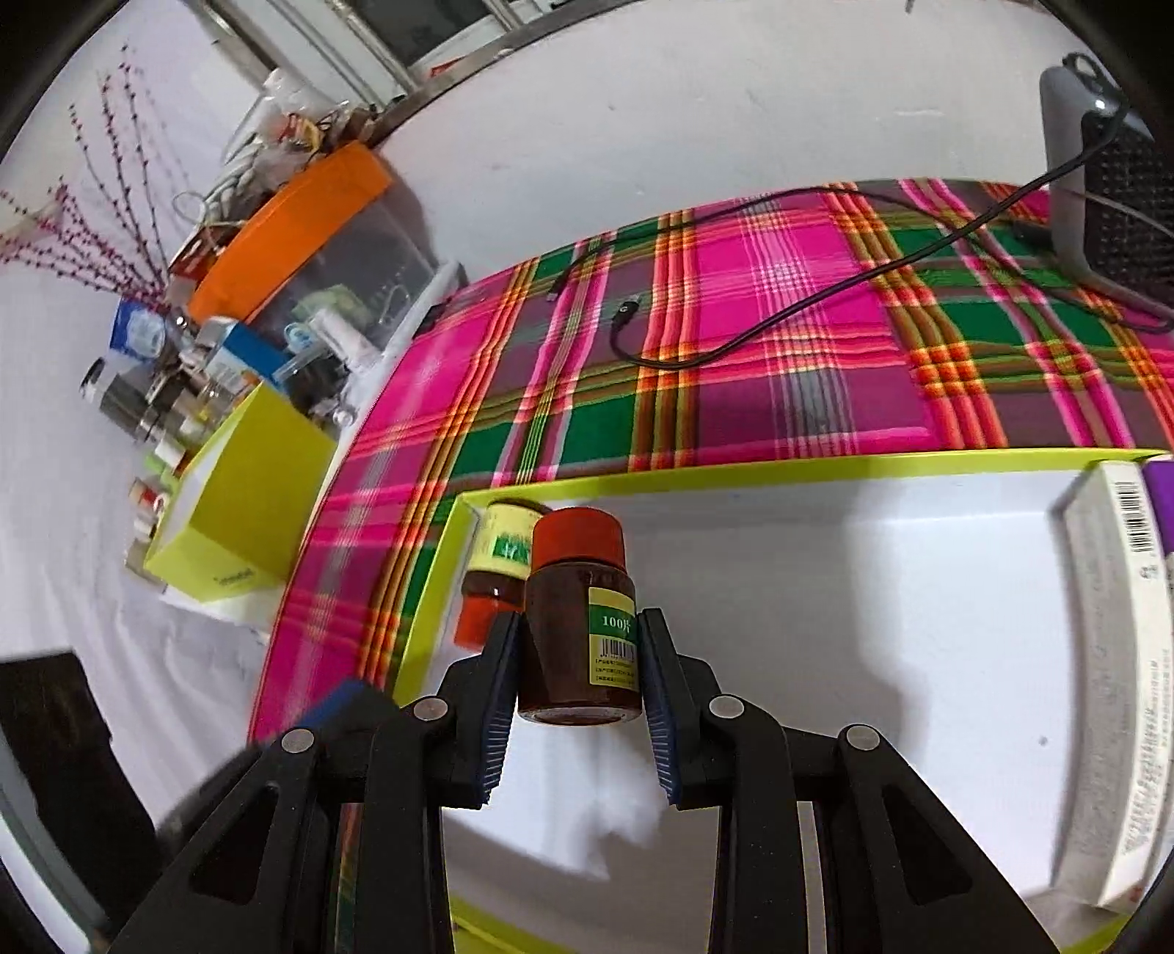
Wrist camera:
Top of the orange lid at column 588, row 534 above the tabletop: 52mm
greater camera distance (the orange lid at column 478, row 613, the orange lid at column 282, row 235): the orange lid at column 282, row 235
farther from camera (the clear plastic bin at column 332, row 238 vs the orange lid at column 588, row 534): the clear plastic bin
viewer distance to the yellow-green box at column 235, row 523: 264mm
